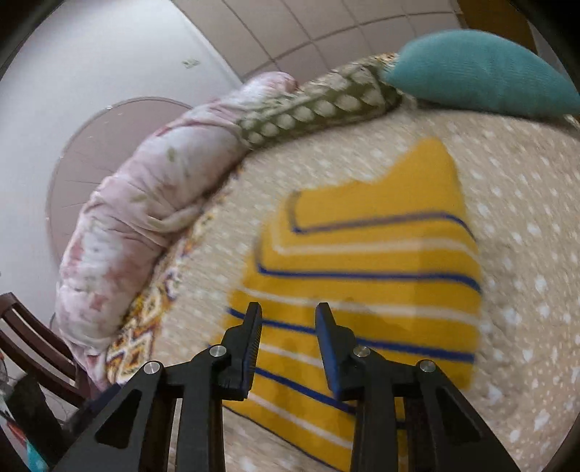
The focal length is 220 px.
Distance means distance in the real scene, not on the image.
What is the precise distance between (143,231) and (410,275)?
1.799 feet

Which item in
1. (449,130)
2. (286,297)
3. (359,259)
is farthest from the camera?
(449,130)

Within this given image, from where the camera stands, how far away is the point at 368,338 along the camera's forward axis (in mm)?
116

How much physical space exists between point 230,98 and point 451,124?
0.661 m

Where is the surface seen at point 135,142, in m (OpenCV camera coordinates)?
(-0.973, -0.697, 1.072)

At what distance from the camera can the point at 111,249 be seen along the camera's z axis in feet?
1.353

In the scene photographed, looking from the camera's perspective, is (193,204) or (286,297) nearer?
(286,297)

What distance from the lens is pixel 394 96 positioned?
0.326 m

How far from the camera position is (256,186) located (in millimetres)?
449

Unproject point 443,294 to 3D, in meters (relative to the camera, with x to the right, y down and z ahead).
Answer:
(0.088, 0.025, 0.101)

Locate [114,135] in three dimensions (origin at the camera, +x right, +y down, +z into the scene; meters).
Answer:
(-1.080, -0.718, 0.945)

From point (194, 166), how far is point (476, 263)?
0.579 metres

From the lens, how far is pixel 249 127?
507mm

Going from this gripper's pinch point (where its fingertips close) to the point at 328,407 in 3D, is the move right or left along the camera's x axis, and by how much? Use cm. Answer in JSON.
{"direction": "right", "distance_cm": 2.4}

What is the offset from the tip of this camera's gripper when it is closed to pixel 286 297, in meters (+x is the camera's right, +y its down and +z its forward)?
(-0.001, 0.001, 0.043)

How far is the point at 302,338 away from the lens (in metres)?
0.151

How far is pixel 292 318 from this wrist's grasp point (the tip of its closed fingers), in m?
0.036

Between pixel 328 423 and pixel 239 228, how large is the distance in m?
0.334

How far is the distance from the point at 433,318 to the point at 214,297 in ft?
0.918

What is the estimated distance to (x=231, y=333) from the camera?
9.4 centimetres

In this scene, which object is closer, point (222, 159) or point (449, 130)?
point (449, 130)

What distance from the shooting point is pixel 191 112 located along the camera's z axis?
529 mm

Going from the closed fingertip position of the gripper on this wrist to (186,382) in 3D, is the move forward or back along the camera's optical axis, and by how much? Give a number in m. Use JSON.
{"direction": "back", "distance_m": 0.068}

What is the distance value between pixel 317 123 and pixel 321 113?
1.38 inches

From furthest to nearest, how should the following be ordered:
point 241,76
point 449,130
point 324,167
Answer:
point 241,76 → point 324,167 → point 449,130

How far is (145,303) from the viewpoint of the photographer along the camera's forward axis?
43.2cm
